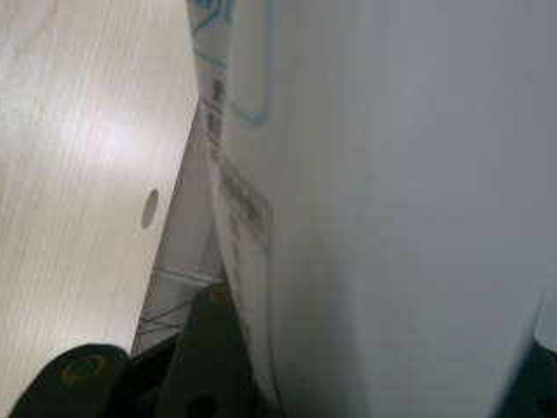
**If you measured from the camera, how much farther would the spot at pixel x=154, y=124 be than the spot at pixel x=39, y=343? Reply in plain English.**
Depth difference is 11.0 cm.

**Judging by depth only, is the spot at pixel x=98, y=148 nearer to the viewer than the spot at pixel x=89, y=46?**
No

**How far off is the spot at pixel x=213, y=357 from whoever took this picture? Reply in plain English.**
The depth is 6.6 cm.

